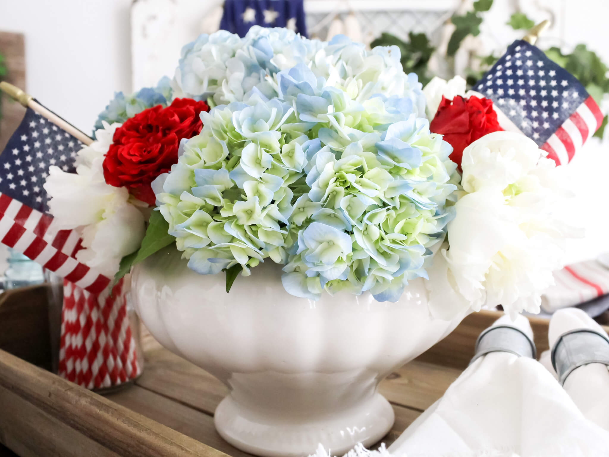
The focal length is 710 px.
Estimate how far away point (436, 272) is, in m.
0.501
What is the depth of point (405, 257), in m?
0.463
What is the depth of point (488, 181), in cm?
47.4
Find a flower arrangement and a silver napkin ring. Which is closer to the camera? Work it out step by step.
Flower arrangement: pixel (319, 176), depth ≈ 45.3 cm
Silver napkin ring: pixel (504, 342), depth ≈ 60.6 cm
Compare the depths: 45.3 < 60.6
Closer: flower arrangement
